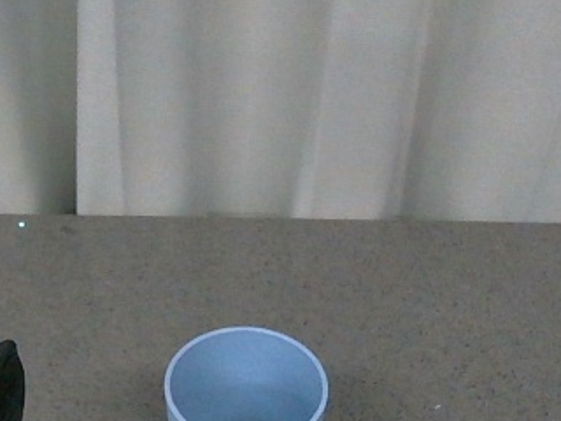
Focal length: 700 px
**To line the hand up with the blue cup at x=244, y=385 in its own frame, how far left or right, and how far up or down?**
The in-plane displacement from the gripper axis to the blue cup at x=244, y=385 amounts to 0.3 inches left and 8.1 inches down.

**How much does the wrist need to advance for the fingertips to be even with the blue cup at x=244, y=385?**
Measured along the approach axis, the fingertips are short of the blue cup at x=244, y=385 by 8.5 inches.

